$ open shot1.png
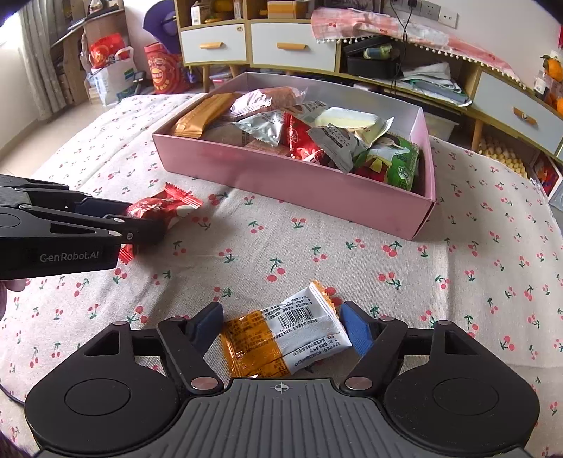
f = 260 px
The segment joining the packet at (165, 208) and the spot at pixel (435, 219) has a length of 0.223 m.
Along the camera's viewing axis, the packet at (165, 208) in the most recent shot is 0.176 m out.
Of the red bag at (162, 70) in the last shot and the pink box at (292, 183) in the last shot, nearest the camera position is the pink box.
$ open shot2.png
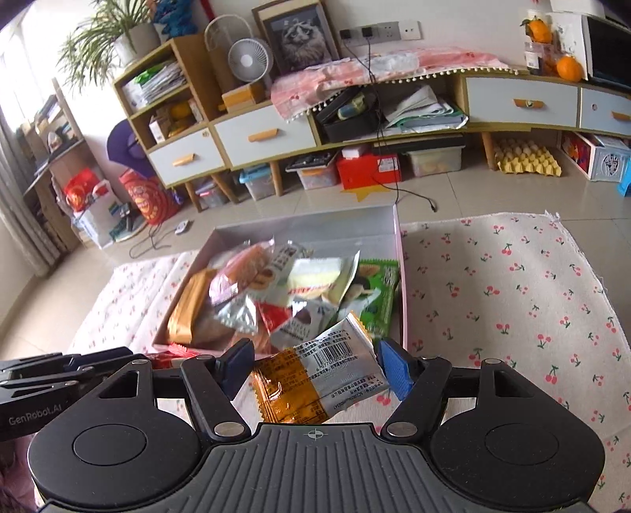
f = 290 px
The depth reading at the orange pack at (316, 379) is 0.121 m.
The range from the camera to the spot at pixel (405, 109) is 0.850 m.
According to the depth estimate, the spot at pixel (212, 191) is 1.251 m from the camera.
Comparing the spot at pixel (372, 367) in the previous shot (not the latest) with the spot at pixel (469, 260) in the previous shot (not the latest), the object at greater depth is the spot at pixel (469, 260) in the previous shot (not the latest).
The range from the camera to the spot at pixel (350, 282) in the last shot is 0.259 m.
